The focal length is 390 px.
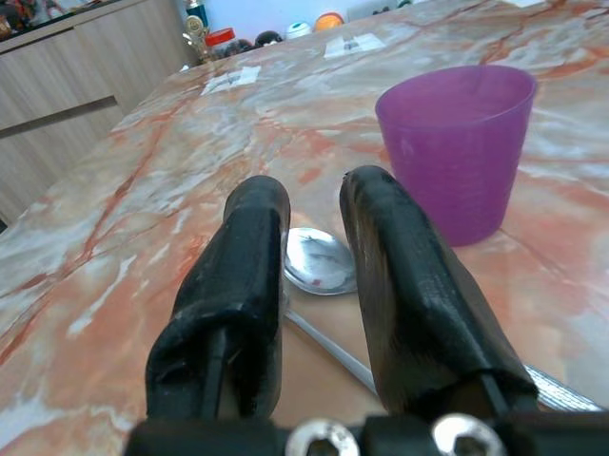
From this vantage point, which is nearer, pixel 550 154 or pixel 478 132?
pixel 478 132

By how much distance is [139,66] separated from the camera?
1029mm

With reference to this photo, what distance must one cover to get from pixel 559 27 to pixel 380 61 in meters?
0.218

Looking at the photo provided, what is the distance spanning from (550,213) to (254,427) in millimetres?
233

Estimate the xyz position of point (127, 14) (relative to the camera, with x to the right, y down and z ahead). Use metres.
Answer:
(-0.469, -0.562, 1.022)

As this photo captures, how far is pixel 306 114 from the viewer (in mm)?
460

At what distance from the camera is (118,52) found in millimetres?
953

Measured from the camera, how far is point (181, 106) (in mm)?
651

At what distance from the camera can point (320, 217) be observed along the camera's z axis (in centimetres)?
28.4

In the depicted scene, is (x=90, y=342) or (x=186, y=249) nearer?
(x=90, y=342)

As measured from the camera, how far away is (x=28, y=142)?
1.019 m

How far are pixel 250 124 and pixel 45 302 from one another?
294mm

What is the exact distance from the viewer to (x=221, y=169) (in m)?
0.398

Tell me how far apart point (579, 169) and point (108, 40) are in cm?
102.6

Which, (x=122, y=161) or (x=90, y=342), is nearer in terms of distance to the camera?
(x=90, y=342)

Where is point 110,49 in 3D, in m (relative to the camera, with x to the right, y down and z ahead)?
(-0.467, -0.425, 0.928)

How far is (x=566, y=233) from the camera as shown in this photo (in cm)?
21.3

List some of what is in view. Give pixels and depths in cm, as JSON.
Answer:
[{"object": "silver metal spoon", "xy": [320, 261], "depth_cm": 21.4}]
